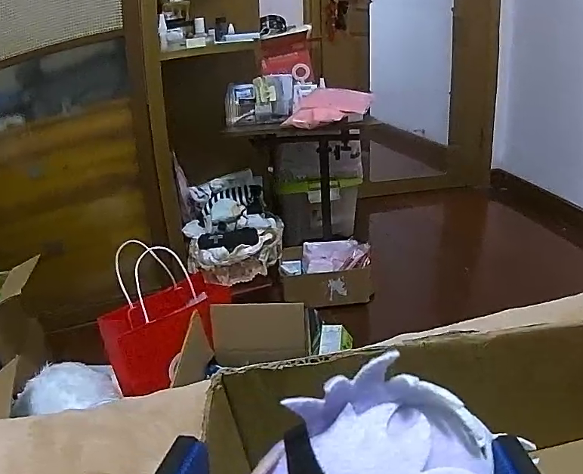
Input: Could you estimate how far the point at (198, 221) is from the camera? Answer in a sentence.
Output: Measured from the camera, the point at (198, 221) is 1.272 m away.
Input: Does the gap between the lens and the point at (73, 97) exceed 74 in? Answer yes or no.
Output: no
